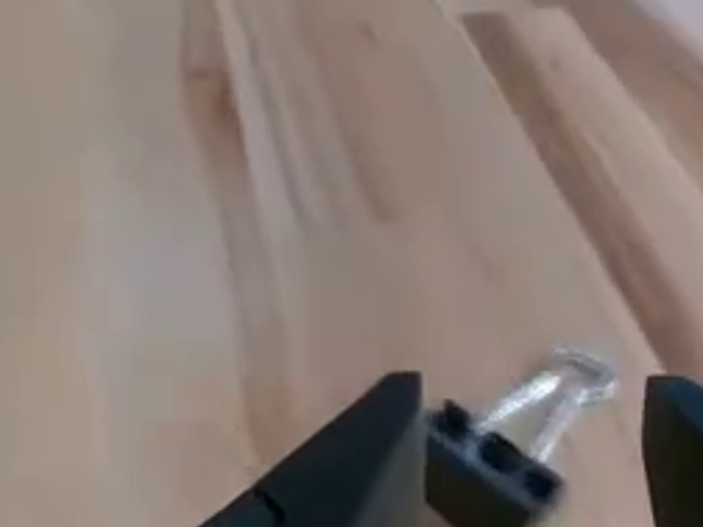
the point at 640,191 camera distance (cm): 26.5
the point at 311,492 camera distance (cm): 7.4
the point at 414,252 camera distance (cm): 24.4
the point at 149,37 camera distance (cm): 32.6
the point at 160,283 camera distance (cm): 23.5
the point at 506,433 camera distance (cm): 20.0
